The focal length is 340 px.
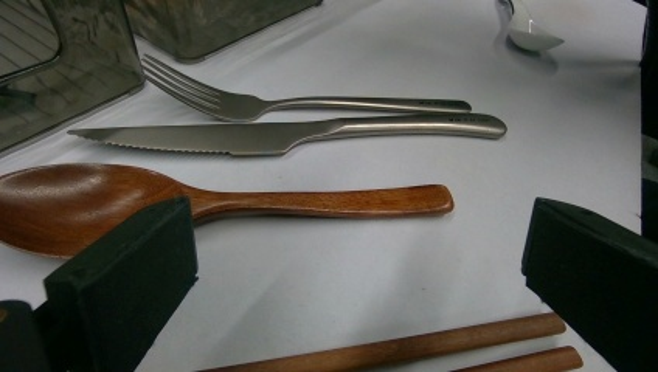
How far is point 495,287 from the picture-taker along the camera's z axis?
13.8cm

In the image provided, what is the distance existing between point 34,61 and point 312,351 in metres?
0.159

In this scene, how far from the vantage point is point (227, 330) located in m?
0.114

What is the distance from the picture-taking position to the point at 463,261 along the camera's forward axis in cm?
14.4

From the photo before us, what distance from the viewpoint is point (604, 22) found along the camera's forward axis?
14.40 inches

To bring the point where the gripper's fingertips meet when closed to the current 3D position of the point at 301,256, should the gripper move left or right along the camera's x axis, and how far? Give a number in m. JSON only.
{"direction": "left", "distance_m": 0.021}

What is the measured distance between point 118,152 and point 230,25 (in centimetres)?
11.1

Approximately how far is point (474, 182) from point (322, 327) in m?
0.111

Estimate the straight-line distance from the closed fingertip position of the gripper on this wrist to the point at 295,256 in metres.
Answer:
0.039

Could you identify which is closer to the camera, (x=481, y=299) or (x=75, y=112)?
(x=481, y=299)

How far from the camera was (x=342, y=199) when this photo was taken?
0.149 m

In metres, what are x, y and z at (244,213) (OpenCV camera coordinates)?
(-0.034, 0.011, 0.137)

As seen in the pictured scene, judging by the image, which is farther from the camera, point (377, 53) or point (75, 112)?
point (377, 53)

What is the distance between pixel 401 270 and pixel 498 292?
4.1 cm

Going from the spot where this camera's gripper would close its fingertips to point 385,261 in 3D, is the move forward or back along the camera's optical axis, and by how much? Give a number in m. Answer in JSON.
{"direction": "forward", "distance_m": 0.027}

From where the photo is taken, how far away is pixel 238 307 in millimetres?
119

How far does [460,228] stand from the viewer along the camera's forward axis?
15.6 centimetres

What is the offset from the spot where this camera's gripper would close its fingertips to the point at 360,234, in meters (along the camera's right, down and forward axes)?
(0.004, 0.015, 0.033)

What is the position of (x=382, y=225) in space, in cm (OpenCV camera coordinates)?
(2.5, 1.8, 15.0)

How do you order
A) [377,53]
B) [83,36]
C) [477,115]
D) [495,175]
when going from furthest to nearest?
1. [377,53]
2. [477,115]
3. [495,175]
4. [83,36]

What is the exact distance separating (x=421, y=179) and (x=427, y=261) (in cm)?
4.7

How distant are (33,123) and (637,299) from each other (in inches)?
8.34

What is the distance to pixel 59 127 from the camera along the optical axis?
0.514 ft

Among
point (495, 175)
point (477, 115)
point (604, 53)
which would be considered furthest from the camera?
point (604, 53)

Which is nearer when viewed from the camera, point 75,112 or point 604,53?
point 75,112

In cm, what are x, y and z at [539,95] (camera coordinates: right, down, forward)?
(15.6, -6.6, 24.6)

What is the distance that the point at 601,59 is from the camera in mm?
302
